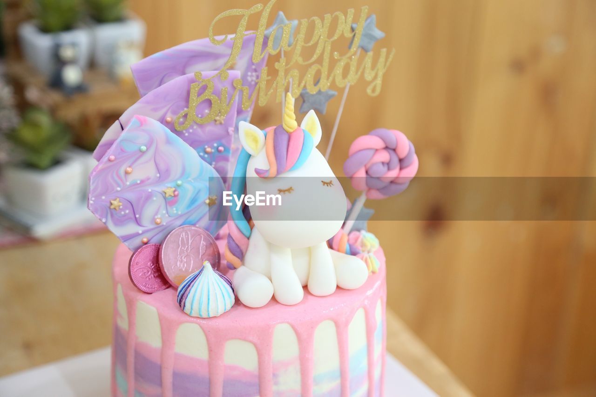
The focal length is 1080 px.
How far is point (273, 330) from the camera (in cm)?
59.5
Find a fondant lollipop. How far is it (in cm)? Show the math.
Location: (379, 167)
Endpoints: (343, 229), (402, 133)
Size in the image = √((402 - 343)² + (229 - 133)²) = 113 px
Physical size ≈ 6.5 cm
Depth = focal length × physical size / size in the image = 1080 × 6.5 / 113 = 62.1 cm
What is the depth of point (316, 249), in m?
0.611
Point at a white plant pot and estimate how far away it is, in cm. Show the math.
Location: (47, 44)
Endpoints: (20, 43), (91, 48)
Size in the image = √((91 - 20)² + (48 - 43)²) = 71 px
Physical size ≈ 5.9 cm
Depth = focal length × physical size / size in the image = 1080 × 5.9 / 71 = 89.7 cm
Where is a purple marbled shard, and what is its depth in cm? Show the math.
Location: (195, 133)
Endpoints: (124, 112), (236, 130)
Size in the image = √((236 - 124)² + (130 - 112)²) = 113 px
Physical size ≈ 6.5 cm
Depth = focal length × physical size / size in the image = 1080 × 6.5 / 113 = 62.1 cm
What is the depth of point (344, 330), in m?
0.613
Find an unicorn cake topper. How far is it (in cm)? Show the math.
Location: (286, 239)
Endpoints: (287, 93), (293, 304)
Size in the image = √((293 - 287)² + (304 - 93)²) = 211 px
Physical size ≈ 11.8 cm
Depth = focal length × physical size / size in the image = 1080 × 11.8 / 211 = 60.4 cm
